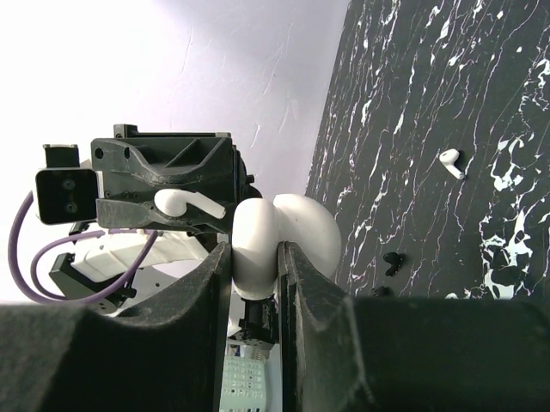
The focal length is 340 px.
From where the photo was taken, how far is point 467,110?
0.302m

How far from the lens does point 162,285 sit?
1.707 ft

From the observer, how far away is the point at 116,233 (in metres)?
0.403

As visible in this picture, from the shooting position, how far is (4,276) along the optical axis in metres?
0.786

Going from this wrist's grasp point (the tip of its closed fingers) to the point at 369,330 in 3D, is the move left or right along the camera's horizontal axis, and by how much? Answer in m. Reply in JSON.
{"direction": "right", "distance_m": 0.018}

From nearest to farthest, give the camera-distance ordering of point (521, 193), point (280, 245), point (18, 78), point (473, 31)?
point (280, 245) < point (521, 193) < point (473, 31) < point (18, 78)

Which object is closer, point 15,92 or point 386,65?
point 386,65

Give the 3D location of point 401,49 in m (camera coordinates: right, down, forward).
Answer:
(0.169, -0.214, 0.449)

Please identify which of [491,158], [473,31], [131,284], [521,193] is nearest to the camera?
[521,193]

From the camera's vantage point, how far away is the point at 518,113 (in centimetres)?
24.8

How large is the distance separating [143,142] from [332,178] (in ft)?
1.518

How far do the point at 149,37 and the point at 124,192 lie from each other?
0.615 metres

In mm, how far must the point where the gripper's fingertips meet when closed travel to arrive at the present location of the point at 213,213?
32

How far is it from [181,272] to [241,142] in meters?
0.366

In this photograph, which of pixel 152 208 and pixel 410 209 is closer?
pixel 152 208

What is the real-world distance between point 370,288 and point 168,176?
0.337 meters

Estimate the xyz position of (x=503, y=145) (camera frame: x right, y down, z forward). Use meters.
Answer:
(0.175, -0.049, 0.257)

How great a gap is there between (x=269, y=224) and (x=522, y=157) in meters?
0.209

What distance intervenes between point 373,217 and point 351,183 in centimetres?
10.9

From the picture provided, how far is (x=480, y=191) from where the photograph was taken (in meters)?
0.272

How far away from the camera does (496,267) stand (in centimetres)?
24.6

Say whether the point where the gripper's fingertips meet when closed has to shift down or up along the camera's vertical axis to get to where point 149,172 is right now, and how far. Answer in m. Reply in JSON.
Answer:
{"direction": "up", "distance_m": 0.036}

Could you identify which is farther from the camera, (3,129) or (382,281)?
(3,129)

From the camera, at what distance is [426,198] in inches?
13.51

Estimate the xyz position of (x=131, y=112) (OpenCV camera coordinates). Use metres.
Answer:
(-0.326, -0.220, 0.762)

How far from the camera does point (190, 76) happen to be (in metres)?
0.751

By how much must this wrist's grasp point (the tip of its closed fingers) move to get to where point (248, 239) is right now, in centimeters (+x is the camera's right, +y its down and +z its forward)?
(-0.3, -0.5, -1.3)
